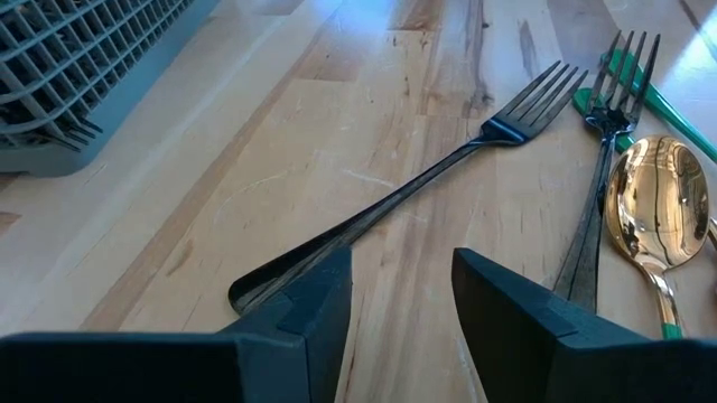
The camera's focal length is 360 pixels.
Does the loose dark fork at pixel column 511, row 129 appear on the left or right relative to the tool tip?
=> right
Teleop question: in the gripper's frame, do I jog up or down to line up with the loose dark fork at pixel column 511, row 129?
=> up
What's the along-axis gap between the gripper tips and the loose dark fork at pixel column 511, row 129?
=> approximately 92 mm
